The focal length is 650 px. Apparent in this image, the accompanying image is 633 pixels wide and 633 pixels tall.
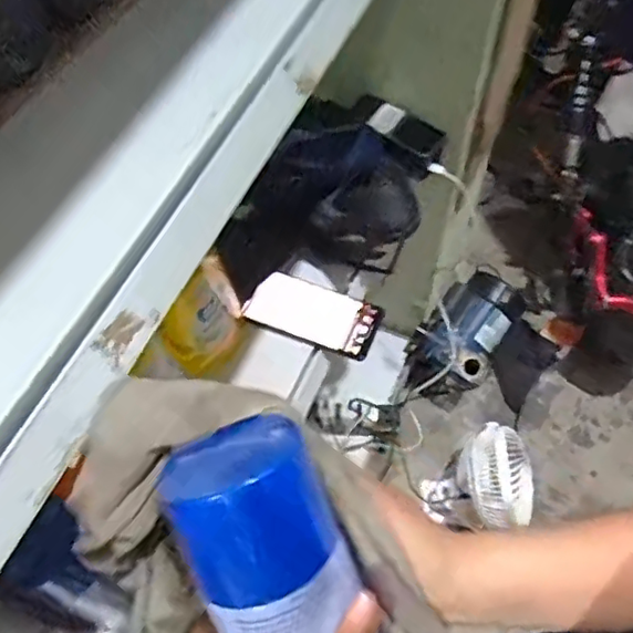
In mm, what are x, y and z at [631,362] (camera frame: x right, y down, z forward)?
(669, 98, 1380)

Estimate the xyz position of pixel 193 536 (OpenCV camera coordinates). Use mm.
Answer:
(-49, 87, 258)

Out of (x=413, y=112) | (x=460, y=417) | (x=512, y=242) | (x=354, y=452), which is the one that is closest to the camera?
(x=413, y=112)

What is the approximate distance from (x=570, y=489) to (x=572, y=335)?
33.4cm

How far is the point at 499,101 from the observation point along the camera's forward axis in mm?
872

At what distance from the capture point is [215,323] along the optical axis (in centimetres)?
66.2

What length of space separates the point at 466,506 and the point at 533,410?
28.4cm

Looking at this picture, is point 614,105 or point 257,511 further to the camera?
point 614,105

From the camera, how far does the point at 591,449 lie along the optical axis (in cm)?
129.5

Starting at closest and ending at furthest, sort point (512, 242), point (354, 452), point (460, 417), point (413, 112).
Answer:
point (413, 112) < point (354, 452) < point (460, 417) < point (512, 242)

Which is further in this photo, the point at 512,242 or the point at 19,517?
the point at 512,242

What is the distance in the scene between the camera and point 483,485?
1049 mm

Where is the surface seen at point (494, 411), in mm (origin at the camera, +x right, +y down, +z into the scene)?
(368, 196, 1345)

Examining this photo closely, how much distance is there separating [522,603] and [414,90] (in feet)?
2.183

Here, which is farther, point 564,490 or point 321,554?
point 564,490

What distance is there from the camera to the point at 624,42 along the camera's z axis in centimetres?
94.7

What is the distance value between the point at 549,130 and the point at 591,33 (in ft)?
0.912

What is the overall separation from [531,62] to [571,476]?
0.778m

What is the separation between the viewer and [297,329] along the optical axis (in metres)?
0.727

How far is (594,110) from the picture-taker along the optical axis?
145.4 cm

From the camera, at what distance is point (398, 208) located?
774 mm

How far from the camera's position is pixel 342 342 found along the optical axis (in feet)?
2.356

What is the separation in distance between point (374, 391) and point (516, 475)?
12.99 inches
